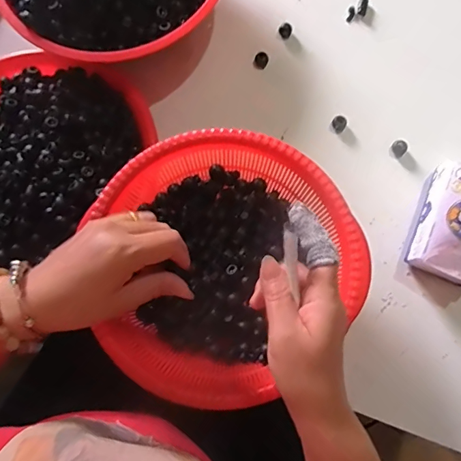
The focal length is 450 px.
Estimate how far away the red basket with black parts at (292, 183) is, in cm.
41.5
